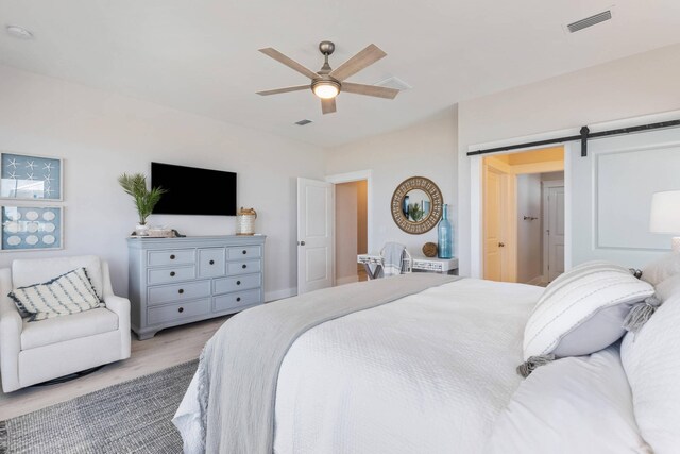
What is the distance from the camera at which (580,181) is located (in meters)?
2.92

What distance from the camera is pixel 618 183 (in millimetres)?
2756

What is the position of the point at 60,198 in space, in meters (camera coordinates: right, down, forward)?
(-2.84, -0.29, 3.16)

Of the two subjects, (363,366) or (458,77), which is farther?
(458,77)

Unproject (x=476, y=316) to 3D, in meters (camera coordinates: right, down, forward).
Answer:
(0.64, 0.42, 1.47)

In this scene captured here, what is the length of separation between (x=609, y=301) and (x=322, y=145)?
17.0 feet

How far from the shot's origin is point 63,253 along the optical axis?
3.20m

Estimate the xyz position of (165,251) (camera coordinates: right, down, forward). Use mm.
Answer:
(-1922, 269, 3434)

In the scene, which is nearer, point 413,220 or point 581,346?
point 581,346

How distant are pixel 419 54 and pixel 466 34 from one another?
1.33ft

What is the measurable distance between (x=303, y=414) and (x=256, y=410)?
0.25 metres

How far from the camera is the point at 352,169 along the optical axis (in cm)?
548

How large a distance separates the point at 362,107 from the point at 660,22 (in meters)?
2.61

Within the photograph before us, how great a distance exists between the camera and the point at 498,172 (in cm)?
446

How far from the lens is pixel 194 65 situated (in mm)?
2859

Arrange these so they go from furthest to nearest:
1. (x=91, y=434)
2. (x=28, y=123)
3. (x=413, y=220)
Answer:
(x=413, y=220), (x=28, y=123), (x=91, y=434)

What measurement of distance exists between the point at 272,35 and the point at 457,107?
2418 mm

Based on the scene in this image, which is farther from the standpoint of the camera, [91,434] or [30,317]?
[30,317]

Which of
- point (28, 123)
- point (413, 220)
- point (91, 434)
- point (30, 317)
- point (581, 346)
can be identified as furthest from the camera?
point (413, 220)

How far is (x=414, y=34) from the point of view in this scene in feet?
7.84

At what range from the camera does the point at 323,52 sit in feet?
8.43

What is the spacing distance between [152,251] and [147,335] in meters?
0.89

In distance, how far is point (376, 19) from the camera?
222cm
